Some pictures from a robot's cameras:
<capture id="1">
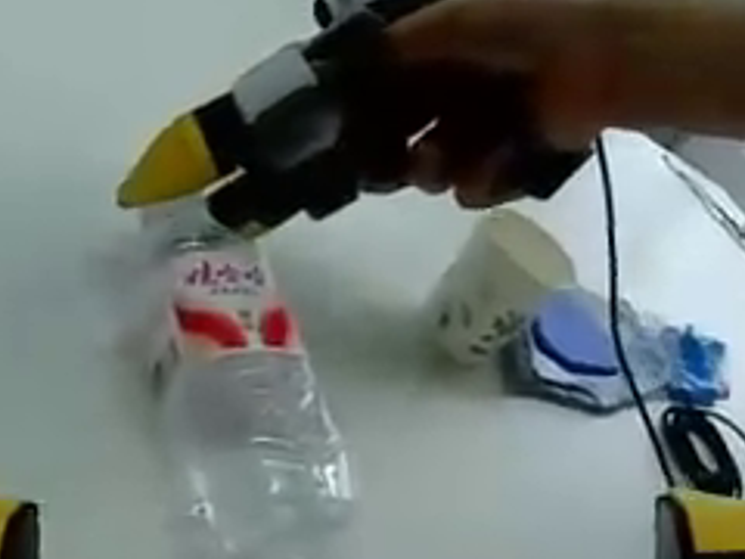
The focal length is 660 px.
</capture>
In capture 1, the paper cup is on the right.
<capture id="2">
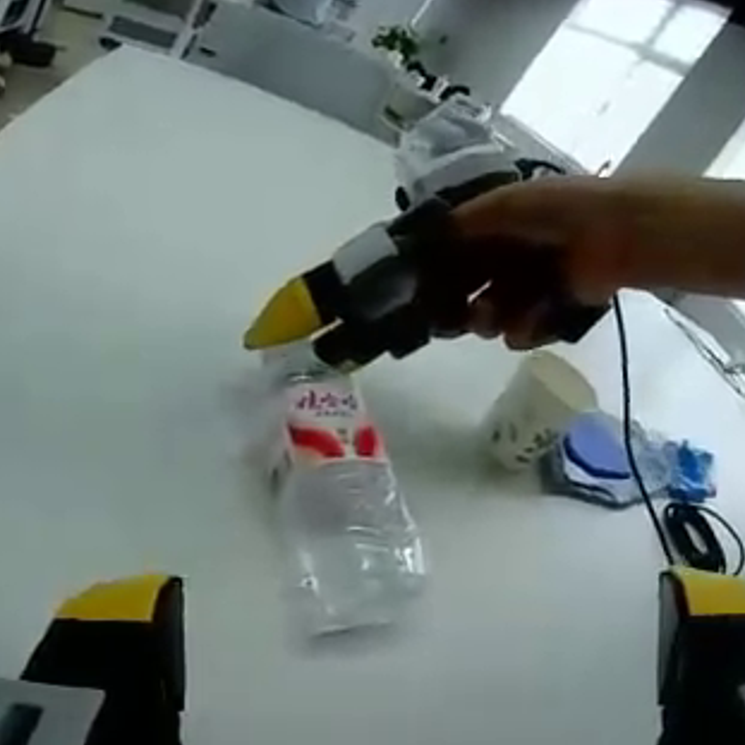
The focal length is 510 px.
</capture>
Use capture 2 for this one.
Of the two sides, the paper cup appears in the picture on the right.
